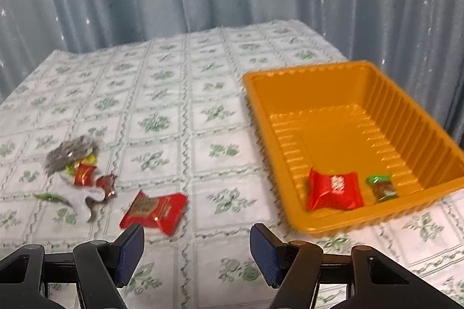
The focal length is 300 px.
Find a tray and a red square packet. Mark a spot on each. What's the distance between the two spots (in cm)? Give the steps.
Tray: at (297, 82), depth ≈ 40.9 cm
Red square packet: at (154, 208), depth ≈ 29.4 cm
Gap across the image ≈ 24.8 cm
Depth gap = 40.9 − 29.4 = 11.5 cm
Distance = √(gap across the image² + depth gap²) = √(24.8² + 11.5²) = 27.3 cm
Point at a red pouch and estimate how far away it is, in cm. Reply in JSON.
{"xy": [333, 190], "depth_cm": 27.6}
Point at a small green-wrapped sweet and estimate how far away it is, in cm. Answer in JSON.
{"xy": [382, 187], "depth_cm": 28.1}
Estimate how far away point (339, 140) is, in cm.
37.1
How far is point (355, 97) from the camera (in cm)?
41.6
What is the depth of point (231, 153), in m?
0.386
